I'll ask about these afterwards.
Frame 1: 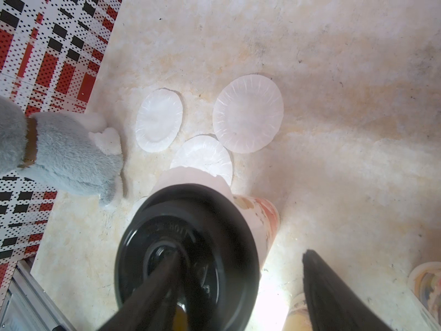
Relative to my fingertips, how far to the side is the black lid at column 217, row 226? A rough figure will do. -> left: 12 mm
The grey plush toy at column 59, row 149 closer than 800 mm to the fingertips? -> yes
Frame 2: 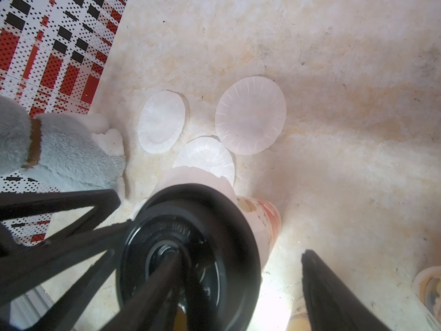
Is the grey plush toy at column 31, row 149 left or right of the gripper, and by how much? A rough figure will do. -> left: 317 mm
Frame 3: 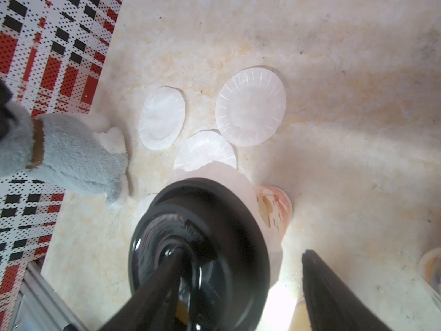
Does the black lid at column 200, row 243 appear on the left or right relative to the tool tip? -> left
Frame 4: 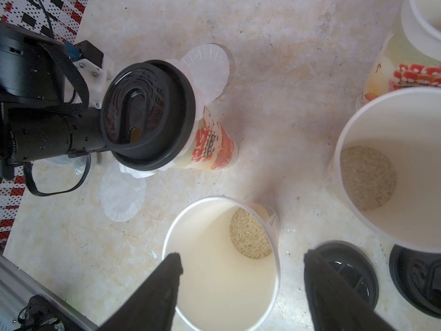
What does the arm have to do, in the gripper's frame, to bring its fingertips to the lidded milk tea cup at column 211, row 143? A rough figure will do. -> left: 33 mm, up: 13 mm, forward: 132 mm
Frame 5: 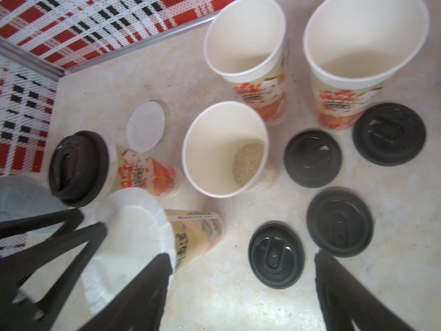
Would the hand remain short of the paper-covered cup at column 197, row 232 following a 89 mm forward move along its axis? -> yes
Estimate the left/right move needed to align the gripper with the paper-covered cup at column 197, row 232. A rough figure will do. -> left: 58 mm
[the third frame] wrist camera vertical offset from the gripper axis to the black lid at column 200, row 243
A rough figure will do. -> up: 16 mm
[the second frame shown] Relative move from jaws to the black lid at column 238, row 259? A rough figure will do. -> left: 1 mm, up: 9 mm, back: 2 mm
